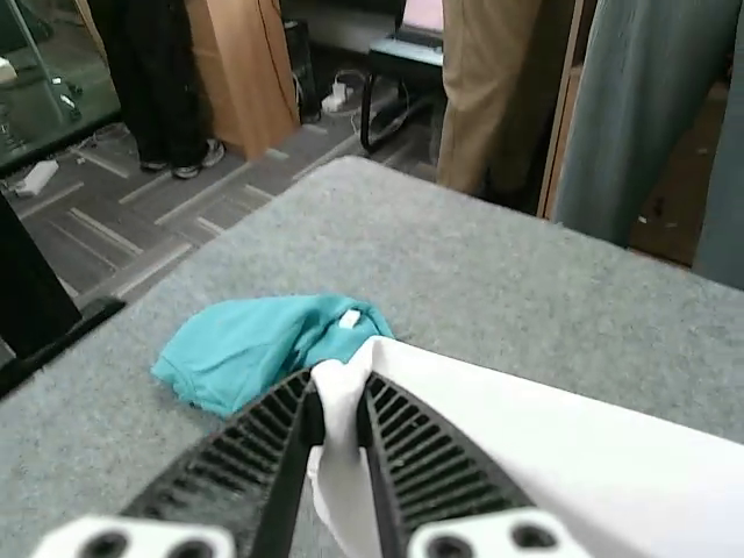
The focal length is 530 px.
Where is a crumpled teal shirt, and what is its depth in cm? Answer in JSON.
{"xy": [262, 343], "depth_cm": 44.9}
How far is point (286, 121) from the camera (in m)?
2.17
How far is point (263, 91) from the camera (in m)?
2.02
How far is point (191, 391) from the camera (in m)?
0.45
